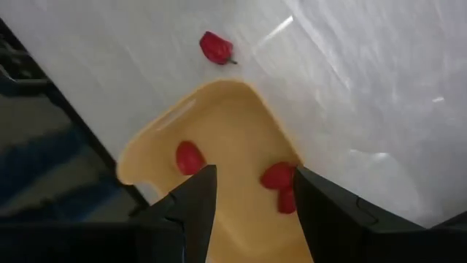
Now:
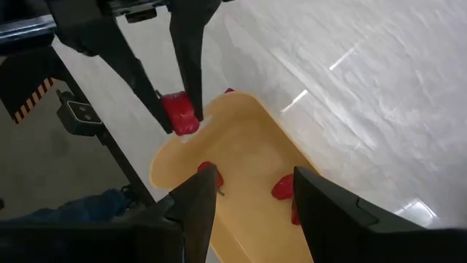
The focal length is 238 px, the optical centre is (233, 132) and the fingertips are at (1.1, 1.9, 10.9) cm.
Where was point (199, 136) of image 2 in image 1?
[179, 118]
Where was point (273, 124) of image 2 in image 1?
[261, 107]
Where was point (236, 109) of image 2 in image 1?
[223, 91]
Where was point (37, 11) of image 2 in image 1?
out of view
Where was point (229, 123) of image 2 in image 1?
[213, 100]
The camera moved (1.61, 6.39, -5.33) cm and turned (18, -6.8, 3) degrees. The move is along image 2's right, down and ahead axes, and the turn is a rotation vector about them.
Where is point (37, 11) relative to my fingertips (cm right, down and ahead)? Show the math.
Same point in image 1: out of view, so can't triangulate
Depth ≈ 12.1 cm
Right of the camera = (x − centre x) × depth / focal length = (37 − 233) × 12.1 / 238 = -10.0 cm
Down from the camera = (y − centre y) × depth / focal length = (11 − 132) × 12.1 / 238 = -6.2 cm
Offset = (right, down, depth) − fingertips = (-10.0, -6.2, 12.1) − (1.1, 1.9, 10.9) = (-11.1, -8.1, 1.2) cm
Would the fingertips close on that exact spot? no
